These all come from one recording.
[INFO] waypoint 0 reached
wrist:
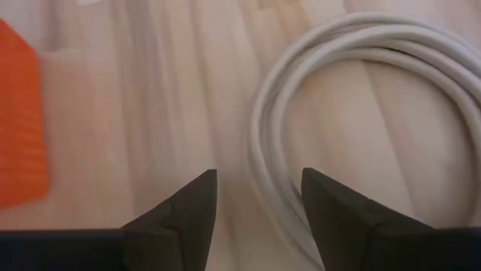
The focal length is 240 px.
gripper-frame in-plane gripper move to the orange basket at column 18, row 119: 12 centimeters left, 2 centimeters up.
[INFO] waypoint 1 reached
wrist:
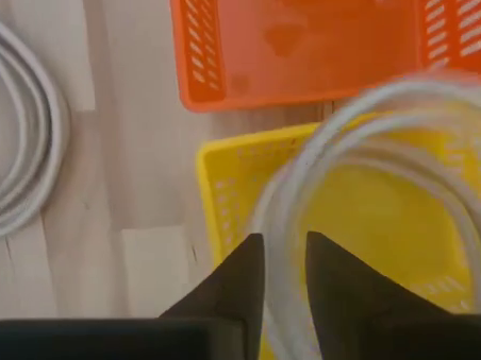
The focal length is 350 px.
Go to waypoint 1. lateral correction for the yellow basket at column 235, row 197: Left.
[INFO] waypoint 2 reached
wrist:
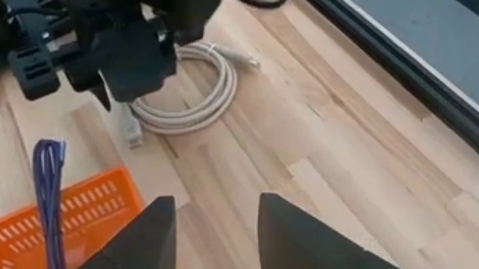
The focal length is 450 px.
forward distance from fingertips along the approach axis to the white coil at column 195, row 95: 40 centimeters.
